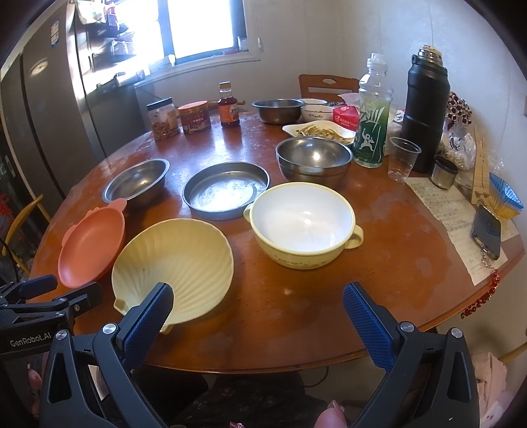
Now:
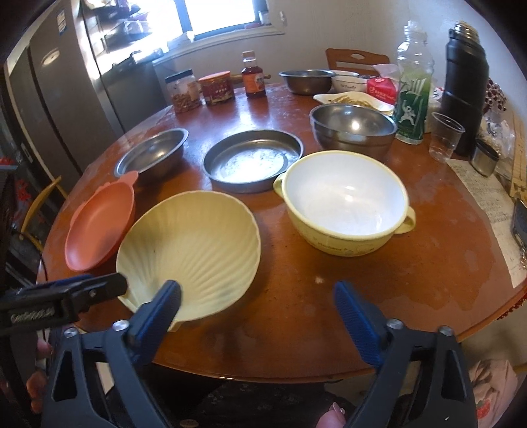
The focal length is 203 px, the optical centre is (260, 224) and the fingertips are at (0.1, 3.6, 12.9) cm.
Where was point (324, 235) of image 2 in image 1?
[284, 253]
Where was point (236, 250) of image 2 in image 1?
[213, 268]
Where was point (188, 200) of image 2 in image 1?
[171, 226]
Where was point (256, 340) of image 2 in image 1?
[232, 339]
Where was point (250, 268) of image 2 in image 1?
[225, 282]
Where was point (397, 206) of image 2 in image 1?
[346, 226]
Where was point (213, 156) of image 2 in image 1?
[191, 186]
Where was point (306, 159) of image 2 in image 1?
[270, 191]
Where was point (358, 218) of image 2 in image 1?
[314, 238]
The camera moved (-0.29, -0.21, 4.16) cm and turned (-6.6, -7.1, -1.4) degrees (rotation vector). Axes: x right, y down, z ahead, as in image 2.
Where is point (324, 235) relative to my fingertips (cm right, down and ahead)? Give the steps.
Same point in image 1: (284, 253)
Lens distortion: too large to triangulate
Estimated depth ≈ 13.6 cm
Right of the camera = (x − centre x) × depth / focal length = (324 − 260) × 13.6 / 203 = 4.3 cm
Down from the camera = (y − centre y) × depth / focal length = (235 − 224) × 13.6 / 203 = 0.7 cm
From the fingertips = (right, down, depth) − fingertips = (4.3, 0.7, 13.6) − (0.1, 3.6, 12.9) = (4.2, -2.9, 0.7) cm
If I closed now, would that point be between the fingertips? no
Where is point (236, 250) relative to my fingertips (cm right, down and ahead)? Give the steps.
Same point in image 1: (213, 268)
Lens distortion: small
Without the rotation = (213, 268) rotated by (6.6, 7.1, 1.4) degrees = (239, 243)
Parallax in y = 243 − 250 = -7 px, too small to triangulate
Estimated depth ≈ 17.7 cm
Right of the camera = (x − centre x) × depth / focal length = (236 − 260) × 17.7 / 203 = -2.1 cm
Down from the camera = (y − centre y) × depth / focal length = (250 − 224) × 17.7 / 203 = 2.3 cm
From the fingertips = (right, down, depth) − fingertips = (-2.1, 2.3, 17.7) − (0.1, 3.6, 12.9) = (-2.2, -1.3, 4.8) cm
If I closed now, would that point be between the fingertips? no
